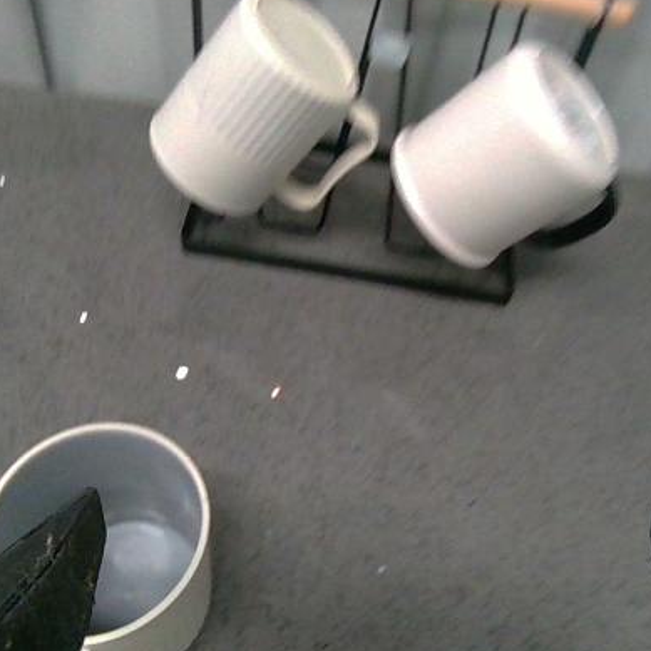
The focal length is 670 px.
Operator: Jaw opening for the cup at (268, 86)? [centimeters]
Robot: About 10.4 centimeters.
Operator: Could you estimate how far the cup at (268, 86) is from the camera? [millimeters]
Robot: I'd estimate 328 millimeters.
